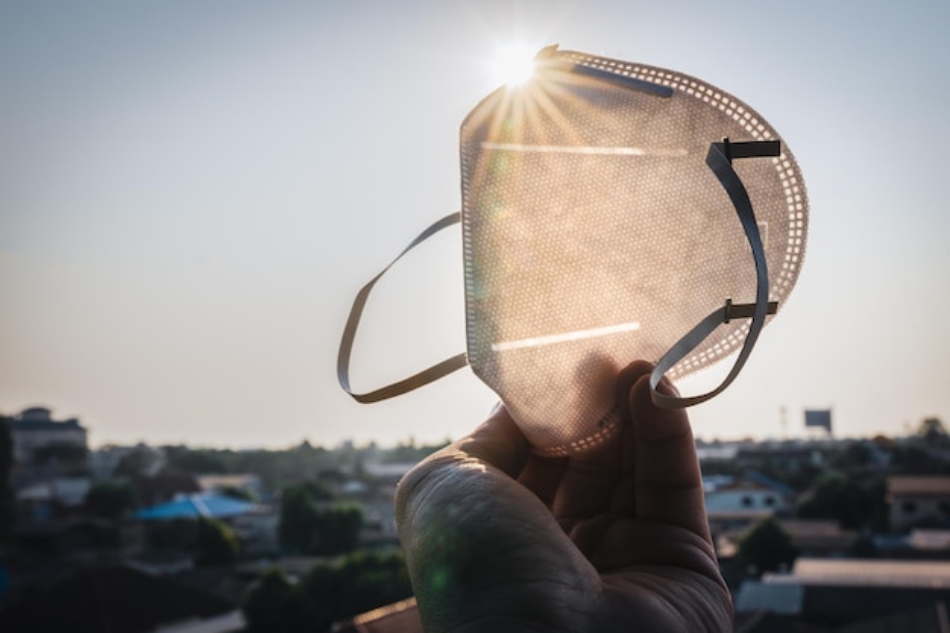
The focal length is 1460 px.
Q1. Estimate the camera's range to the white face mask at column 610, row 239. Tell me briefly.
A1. 56.2 cm or so.

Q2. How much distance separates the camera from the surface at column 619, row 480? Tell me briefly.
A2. 54.6 cm, roughly.

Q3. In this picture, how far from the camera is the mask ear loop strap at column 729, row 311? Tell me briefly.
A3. Roughly 55.9 cm.

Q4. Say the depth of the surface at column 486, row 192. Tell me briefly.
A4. Estimated at 56.6 cm.

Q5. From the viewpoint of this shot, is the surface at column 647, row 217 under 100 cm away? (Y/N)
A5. Y.

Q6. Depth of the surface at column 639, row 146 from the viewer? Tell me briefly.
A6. The camera is 56.0 cm from the surface at column 639, row 146.

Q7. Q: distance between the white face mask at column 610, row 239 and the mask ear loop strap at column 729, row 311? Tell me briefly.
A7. Straight line: 5.3 cm.

